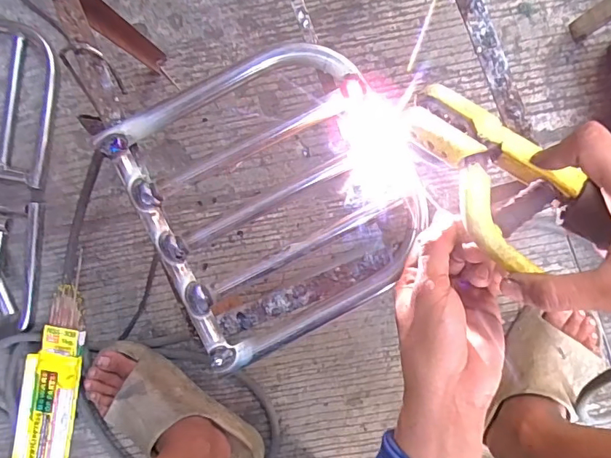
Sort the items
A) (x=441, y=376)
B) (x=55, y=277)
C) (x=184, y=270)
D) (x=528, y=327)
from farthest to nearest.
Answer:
(x=55, y=277) > (x=528, y=327) > (x=184, y=270) > (x=441, y=376)

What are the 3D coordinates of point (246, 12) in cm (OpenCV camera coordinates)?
(-9.1, -33.1, 71.1)

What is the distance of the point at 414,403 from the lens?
0.32 meters

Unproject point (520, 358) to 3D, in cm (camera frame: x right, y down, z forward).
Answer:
(31.1, 18.8, 67.3)

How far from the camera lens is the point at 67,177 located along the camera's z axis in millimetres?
743

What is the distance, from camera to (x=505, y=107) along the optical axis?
426 millimetres

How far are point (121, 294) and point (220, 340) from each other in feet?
1.29

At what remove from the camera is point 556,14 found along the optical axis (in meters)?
0.69

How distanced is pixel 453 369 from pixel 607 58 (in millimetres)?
615

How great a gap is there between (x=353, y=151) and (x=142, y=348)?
496 mm

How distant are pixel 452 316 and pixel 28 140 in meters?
0.71

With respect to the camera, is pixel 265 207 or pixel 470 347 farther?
pixel 265 207

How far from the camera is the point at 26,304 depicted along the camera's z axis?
0.72 metres

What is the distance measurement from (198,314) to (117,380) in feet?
1.22

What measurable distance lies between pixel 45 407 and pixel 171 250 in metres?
0.47

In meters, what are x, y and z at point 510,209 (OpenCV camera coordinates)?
(0.138, -0.013, 0.313)

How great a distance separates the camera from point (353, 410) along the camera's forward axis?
74.0 centimetres

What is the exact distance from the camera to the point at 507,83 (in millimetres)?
423

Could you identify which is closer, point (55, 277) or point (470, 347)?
point (470, 347)

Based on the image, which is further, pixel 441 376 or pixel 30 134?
pixel 30 134

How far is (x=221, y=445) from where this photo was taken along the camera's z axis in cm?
69.3

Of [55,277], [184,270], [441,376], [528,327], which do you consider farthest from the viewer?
[55,277]

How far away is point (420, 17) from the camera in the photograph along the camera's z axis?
0.70 metres
